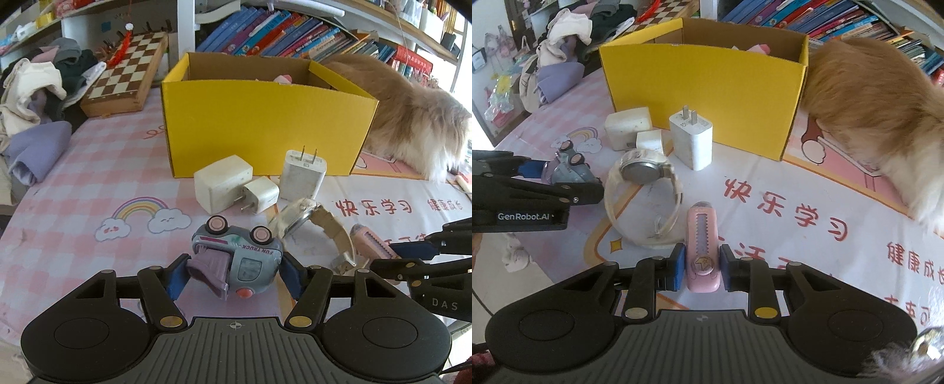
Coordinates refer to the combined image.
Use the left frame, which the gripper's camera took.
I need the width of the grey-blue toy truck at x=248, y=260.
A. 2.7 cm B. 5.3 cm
B. 5.3 cm
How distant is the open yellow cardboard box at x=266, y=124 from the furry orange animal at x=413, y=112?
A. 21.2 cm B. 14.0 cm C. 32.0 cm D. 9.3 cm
C. 32.0 cm
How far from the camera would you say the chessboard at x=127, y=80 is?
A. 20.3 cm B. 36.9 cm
B. 36.9 cm
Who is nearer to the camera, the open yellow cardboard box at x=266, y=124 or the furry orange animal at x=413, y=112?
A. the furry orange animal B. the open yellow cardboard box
B. the open yellow cardboard box
